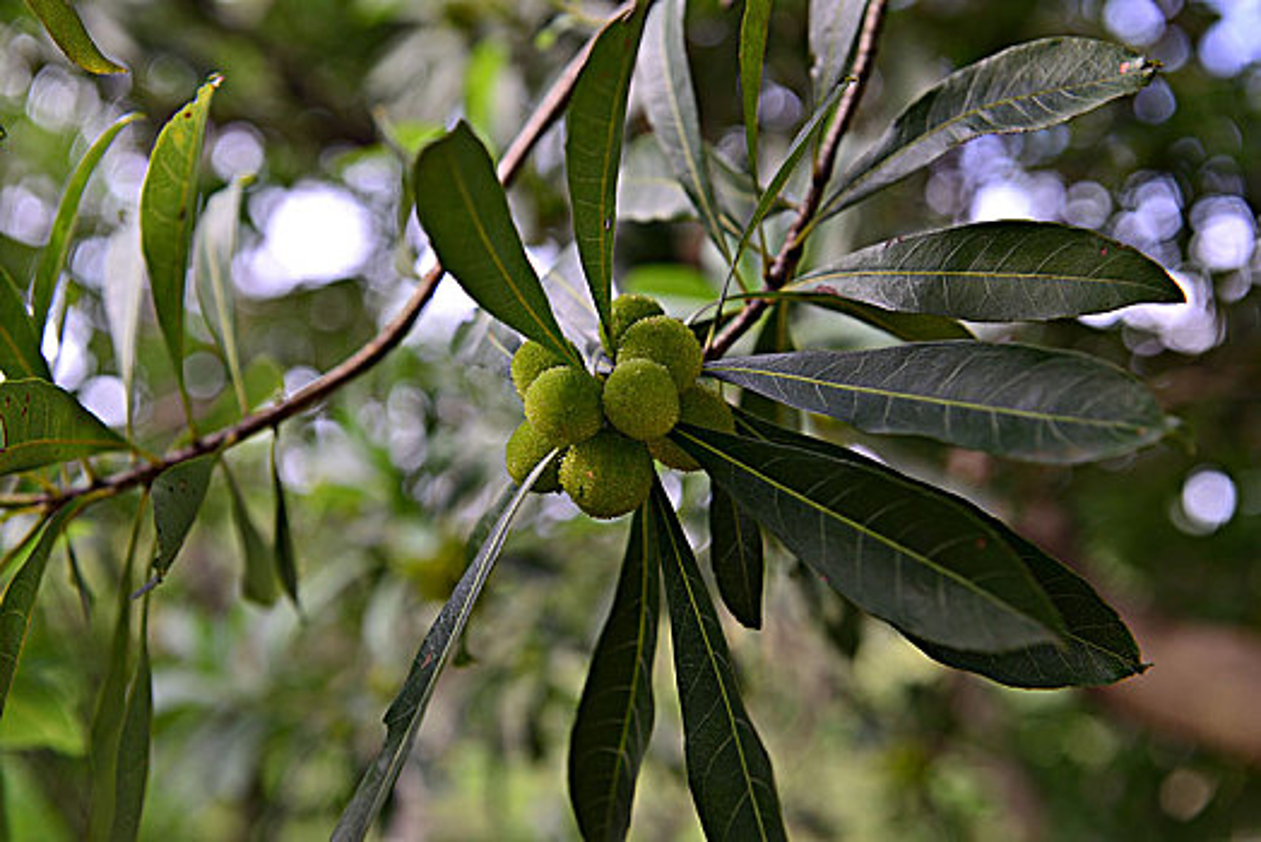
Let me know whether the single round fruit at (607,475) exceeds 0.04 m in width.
no
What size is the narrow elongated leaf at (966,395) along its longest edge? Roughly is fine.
0.08 m
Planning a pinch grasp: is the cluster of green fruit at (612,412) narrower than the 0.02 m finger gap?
no
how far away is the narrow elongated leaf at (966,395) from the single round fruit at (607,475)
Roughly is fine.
0.07 m
